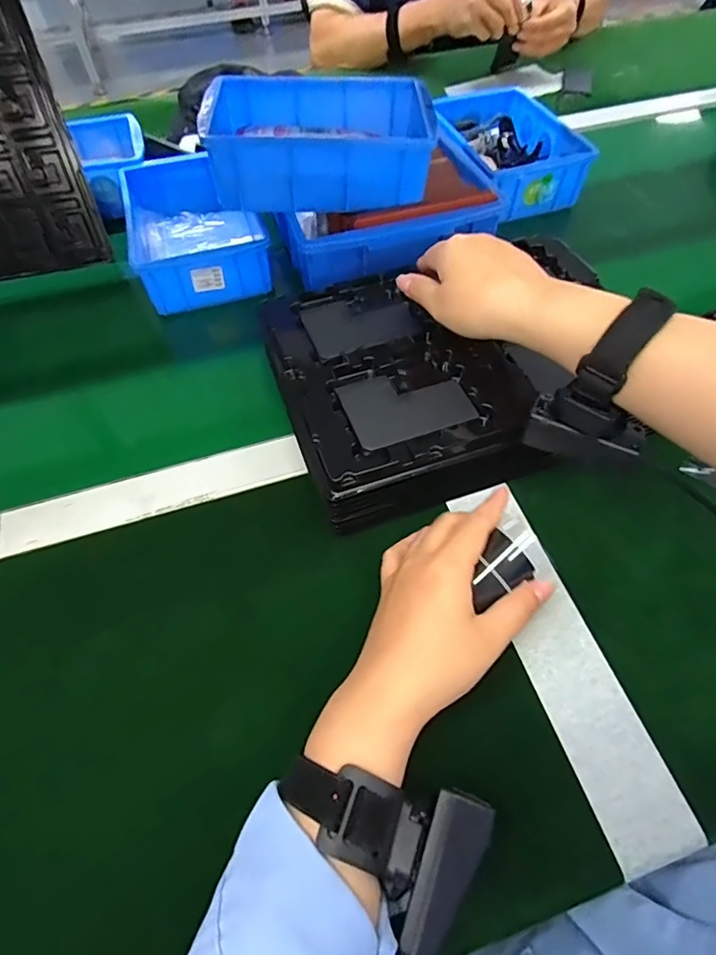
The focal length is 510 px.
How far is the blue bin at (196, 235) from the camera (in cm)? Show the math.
Opposite edges: (179, 156), (211, 307)
Physical size ≈ 17.0 cm
Apparent size = sqrt((211 - 179)^2 + (307 - 156)^2) = 154 px
Distance from the camera = focal length * physical size / apparent size = 510 * 17.0 / 154 = 56.3 cm
